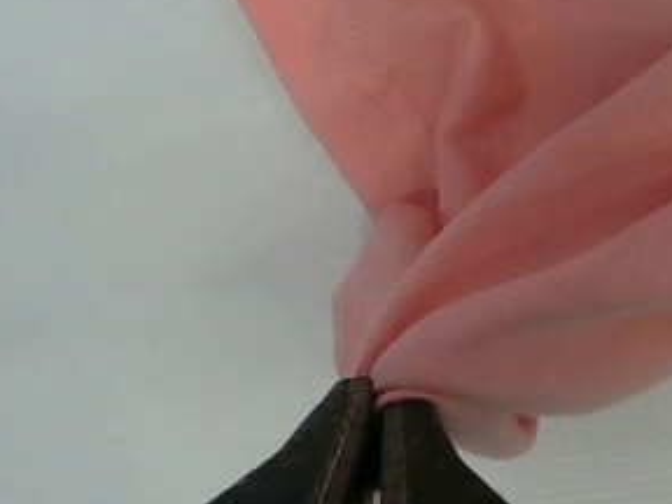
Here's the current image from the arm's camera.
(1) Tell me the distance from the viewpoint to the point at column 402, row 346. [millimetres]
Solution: ~150 millimetres.
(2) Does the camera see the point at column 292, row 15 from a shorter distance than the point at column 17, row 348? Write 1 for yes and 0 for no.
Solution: 1
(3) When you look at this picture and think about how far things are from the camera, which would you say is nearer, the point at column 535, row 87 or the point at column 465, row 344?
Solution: The point at column 465, row 344.
